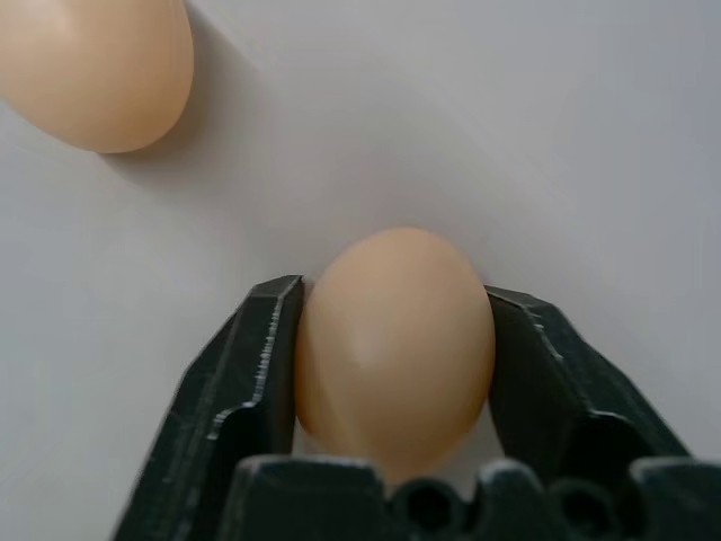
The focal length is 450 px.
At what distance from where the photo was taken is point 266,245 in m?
0.10

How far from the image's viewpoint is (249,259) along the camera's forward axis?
0.10 metres

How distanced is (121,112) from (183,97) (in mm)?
12

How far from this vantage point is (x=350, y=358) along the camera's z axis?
0.07 metres

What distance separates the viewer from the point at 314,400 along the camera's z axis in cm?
7.7

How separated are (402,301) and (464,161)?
5.6 centimetres

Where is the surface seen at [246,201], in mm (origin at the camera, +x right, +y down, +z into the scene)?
(-25, -16, 105)

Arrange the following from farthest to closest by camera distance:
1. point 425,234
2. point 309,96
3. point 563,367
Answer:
point 309,96 > point 425,234 > point 563,367

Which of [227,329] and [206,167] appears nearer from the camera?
[227,329]

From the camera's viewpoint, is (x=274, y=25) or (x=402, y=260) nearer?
(x=402, y=260)

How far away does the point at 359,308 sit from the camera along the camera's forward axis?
7.6cm

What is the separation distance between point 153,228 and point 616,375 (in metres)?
0.10

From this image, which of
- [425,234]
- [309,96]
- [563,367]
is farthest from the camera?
[309,96]

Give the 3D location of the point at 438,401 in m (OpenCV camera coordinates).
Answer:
(0.014, 0.022, 0.074)

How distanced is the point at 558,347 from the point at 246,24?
0.10 m

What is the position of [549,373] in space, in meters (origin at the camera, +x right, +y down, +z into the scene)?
(0.029, 0.016, 0.067)

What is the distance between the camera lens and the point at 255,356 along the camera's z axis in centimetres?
6.5

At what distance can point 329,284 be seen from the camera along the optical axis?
8.4 centimetres

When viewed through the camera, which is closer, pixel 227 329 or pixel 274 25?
pixel 227 329

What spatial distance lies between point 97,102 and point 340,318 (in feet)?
0.20

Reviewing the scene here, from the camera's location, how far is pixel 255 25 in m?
0.11

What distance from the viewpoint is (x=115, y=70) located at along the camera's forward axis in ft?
0.26
